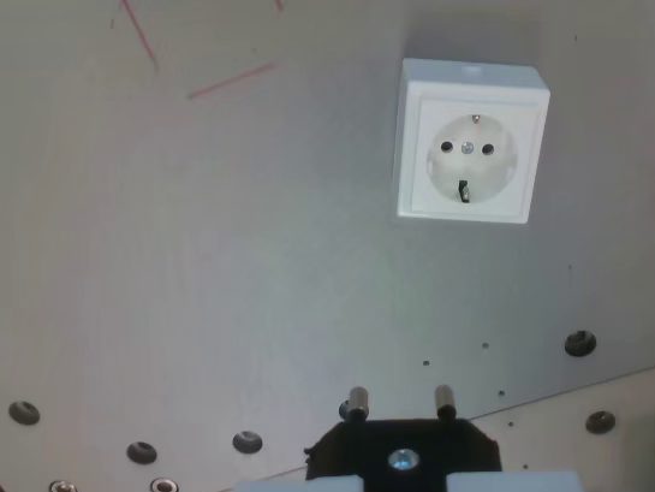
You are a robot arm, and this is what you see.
Now determine: the white square socket or the grey metal plate at <212, 270>, which is farther from the camera?
The grey metal plate.
Can I get the width of the white square socket?
0.061 m.
